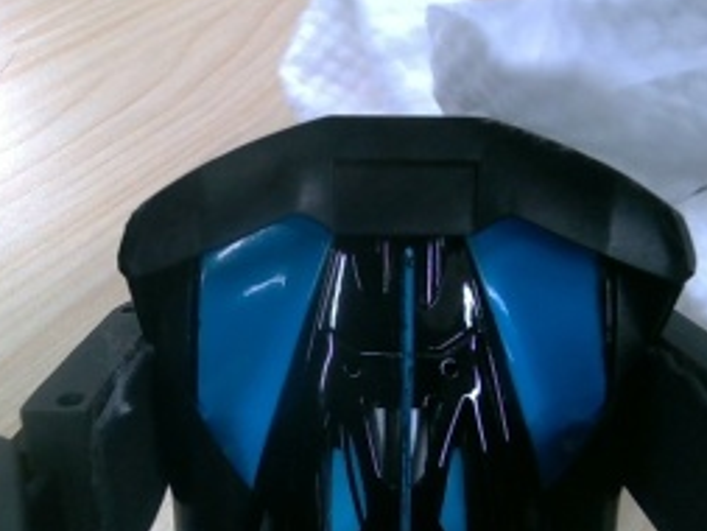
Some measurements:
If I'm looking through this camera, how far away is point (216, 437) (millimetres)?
Close to 75 mm.
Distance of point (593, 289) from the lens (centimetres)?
Its depth is about 7.4 cm.
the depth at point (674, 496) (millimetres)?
About 73 mm from the camera.
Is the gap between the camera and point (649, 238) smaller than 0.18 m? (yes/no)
Yes.
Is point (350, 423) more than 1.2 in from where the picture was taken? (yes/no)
Yes.
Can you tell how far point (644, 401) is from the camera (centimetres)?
It's about 7.9 cm away.
